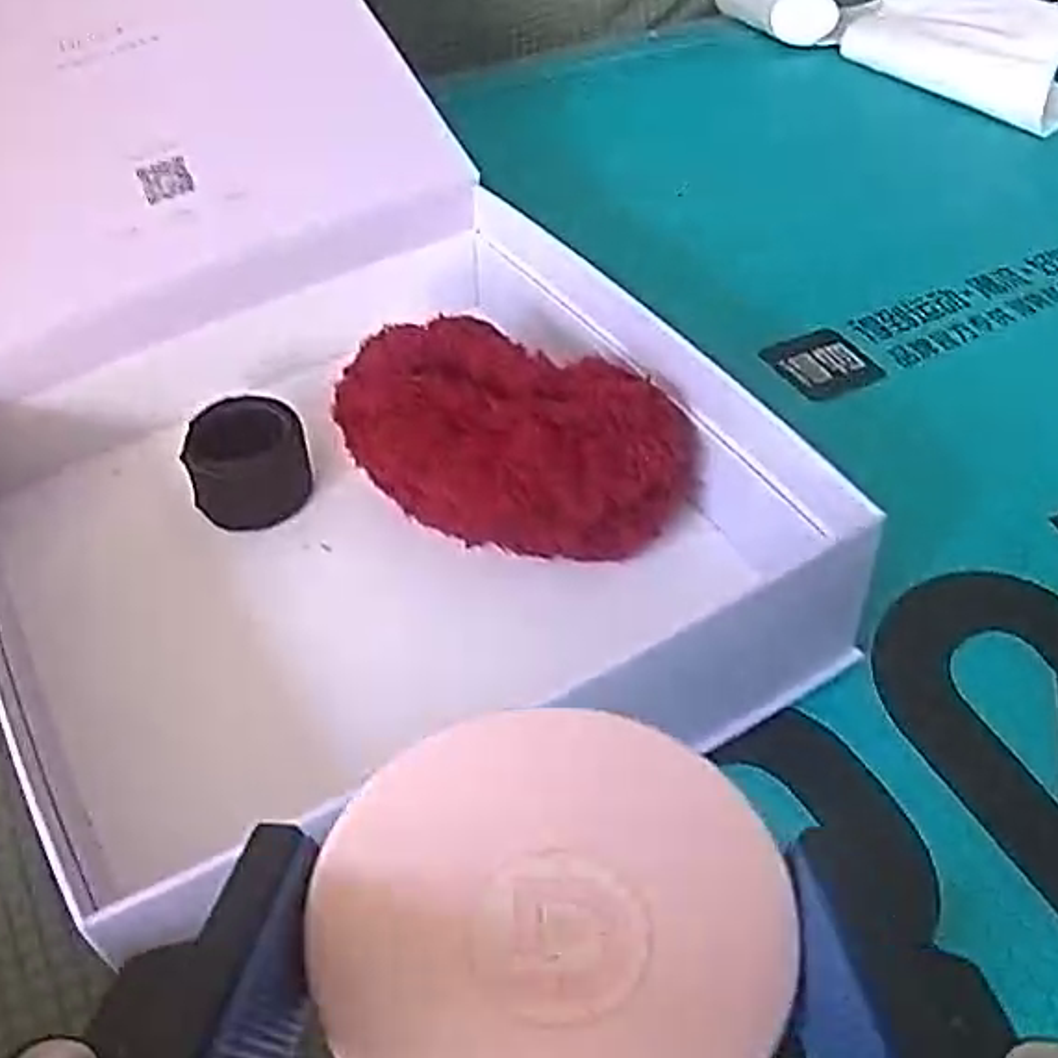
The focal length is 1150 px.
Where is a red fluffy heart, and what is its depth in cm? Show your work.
Position in the image: (501, 443)
Edges: (338, 385), (683, 499)
Apparent size = √((683 − 338)² + (499 − 385)²) = 363 px
True size ≈ 13.1 cm
Distance = focal length × true size ÷ apparent size = 1150 × 13.1 ÷ 363 = 41.5 cm
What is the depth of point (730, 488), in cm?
40.4
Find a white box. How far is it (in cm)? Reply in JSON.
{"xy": [152, 167], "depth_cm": 45.5}
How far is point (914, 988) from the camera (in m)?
0.087
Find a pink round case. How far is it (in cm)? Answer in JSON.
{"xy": [553, 919], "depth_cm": 10.7}
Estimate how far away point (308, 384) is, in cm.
49.2
